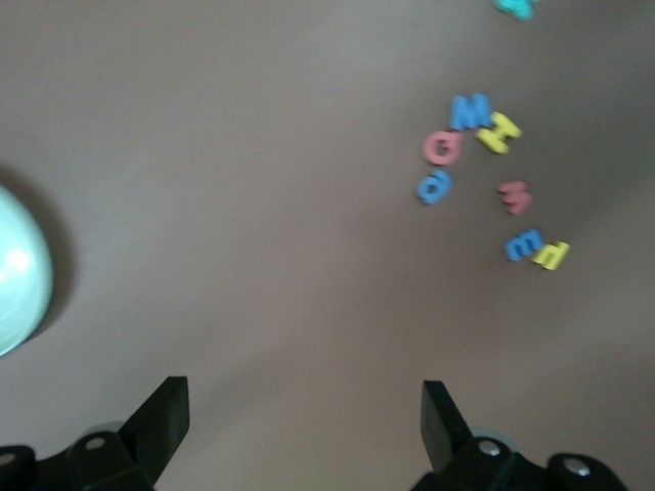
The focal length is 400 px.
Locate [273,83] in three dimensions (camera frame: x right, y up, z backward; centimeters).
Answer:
(-5.4, 15.9, -37.7)

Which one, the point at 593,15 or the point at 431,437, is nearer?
the point at 431,437

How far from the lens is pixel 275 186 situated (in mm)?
397

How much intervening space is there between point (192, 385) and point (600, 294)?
47.5cm

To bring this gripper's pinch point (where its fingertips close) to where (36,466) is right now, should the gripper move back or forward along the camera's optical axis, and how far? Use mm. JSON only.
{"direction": "back", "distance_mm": 64}

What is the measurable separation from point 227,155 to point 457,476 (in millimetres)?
354

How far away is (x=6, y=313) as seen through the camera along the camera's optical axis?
0.390m

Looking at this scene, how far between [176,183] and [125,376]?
0.711 ft

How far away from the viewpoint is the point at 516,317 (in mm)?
453

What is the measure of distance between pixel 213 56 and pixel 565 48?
1.144 feet

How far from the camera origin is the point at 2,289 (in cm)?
38.6

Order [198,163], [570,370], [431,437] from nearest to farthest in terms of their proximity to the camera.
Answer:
1. [431,437]
2. [198,163]
3. [570,370]

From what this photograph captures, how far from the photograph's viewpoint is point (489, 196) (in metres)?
0.421

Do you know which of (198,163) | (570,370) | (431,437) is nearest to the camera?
(431,437)

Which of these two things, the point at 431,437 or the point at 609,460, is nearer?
the point at 431,437

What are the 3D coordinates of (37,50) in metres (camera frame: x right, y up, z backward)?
(-0.263, 0.179, -0.353)

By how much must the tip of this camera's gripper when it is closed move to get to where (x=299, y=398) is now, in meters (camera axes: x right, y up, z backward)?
(-0.025, -0.106, -0.284)

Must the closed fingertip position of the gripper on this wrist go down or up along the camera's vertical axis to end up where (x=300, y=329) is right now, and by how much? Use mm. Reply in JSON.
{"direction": "down", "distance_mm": 25}

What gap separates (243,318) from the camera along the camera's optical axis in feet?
1.386

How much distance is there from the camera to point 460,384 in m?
0.464

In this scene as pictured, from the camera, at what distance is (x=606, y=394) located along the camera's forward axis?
0.486 m

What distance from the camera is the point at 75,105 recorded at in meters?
0.365

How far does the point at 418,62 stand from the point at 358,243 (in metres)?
0.188

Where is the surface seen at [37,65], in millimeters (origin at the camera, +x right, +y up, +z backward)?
(-265, 166, -355)

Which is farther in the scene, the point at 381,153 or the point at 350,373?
the point at 350,373

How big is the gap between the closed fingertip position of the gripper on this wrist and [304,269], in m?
0.257

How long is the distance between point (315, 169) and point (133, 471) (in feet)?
1.108
